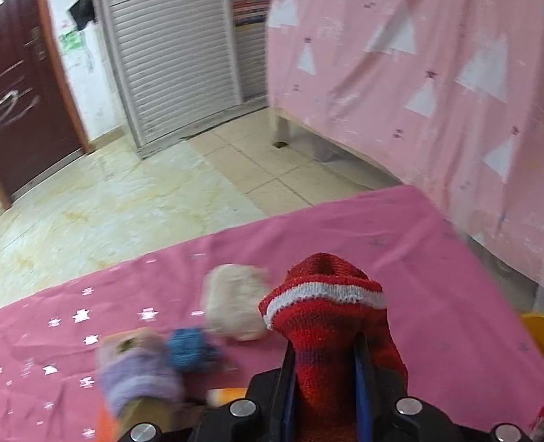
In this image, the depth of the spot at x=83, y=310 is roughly 27cm.
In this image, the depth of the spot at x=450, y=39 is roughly 82cm.
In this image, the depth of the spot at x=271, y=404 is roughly 8cm.
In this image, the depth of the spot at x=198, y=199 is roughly 160cm.
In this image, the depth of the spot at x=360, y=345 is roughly 9cm.
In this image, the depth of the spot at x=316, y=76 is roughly 134cm.
